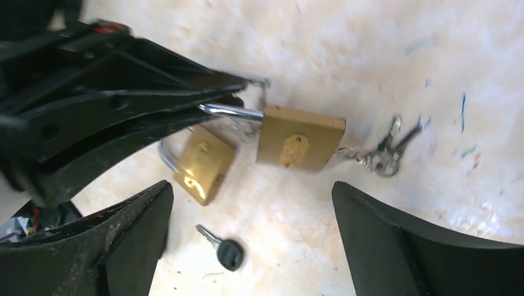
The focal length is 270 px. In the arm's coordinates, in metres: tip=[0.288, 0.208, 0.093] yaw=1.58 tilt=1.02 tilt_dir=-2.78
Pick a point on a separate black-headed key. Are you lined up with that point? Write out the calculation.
Separate black-headed key: pixel (225, 250)
Going straight down, the gripper lands at: (306, 179)
Error right in the picture ~ -0.081 m
Error up in the picture ~ -0.070 m
Picture right, in the arm's axes = (cos(yaw), sin(yaw)) = (cos(1.58), sin(1.58)) = (-0.009, 1.000)
Picture up, in the arm's axes = (-sin(yaw), cos(yaw)) = (-1.000, -0.009)
Move = error right * picture right + error up * picture up = -0.081 * (-0.009, 1.000) + (-0.070) * (-1.000, -0.009) = (0.071, -0.080) m
New position = tip + move = (0.288, 0.208) + (0.071, -0.080) = (0.359, 0.128) m
Length of the move = sqrt(0.071**2 + (-0.080)**2) = 0.107 m
Lined up (within 0.02 m)? 0.107 >= 0.02, so no
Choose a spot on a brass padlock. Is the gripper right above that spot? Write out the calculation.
Brass padlock: pixel (300, 139)
Going straight down, the gripper lands at: (306, 179)
Error right in the picture ~ 0.015 m, after correcting for the viewing angle (in raw pixels, the point is left of the landing spot)
Error up in the picture ~ 0.028 m
Picture right, in the arm's axes = (cos(yaw), sin(yaw)) = (cos(1.58), sin(1.58)) = (-0.009, 1.000)
Picture up, in the arm's axes = (-sin(yaw), cos(yaw)) = (-1.000, -0.009)
Move = error right * picture right + error up * picture up = 0.015 * (-0.009, 1.000) + 0.028 * (-1.000, -0.009) = (-0.028, 0.015) m
New position = tip + move = (0.288, 0.208) + (-0.028, 0.015) = (0.260, 0.223) m
Length of the move = sqrt((-0.028)**2 + 0.015**2) = 0.032 m
Lined up (within 0.02 m)? 0.032 >= 0.02, so no
